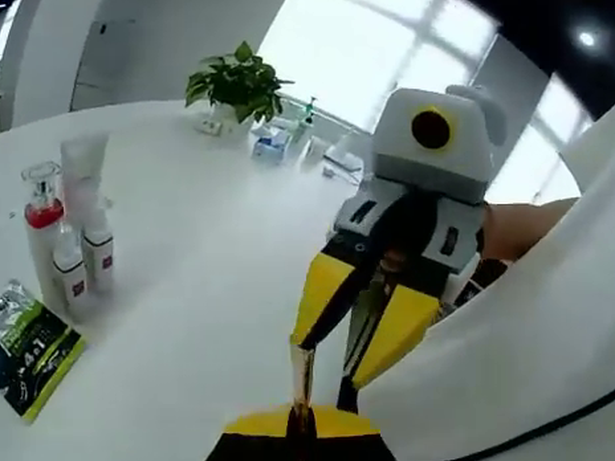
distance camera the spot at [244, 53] Roughly 90.8 centimeters.
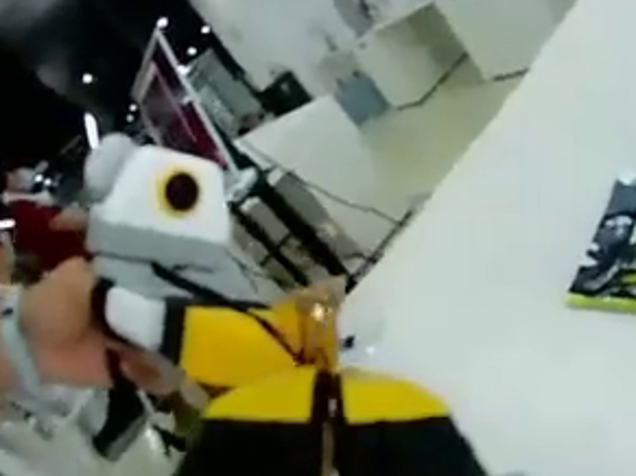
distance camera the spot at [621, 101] Roughly 46.2 centimeters.
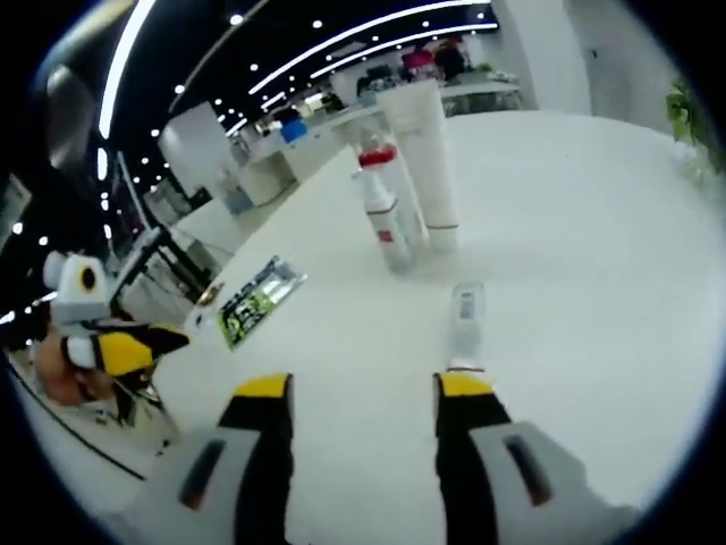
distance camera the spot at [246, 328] Roughly 30.2 centimeters.
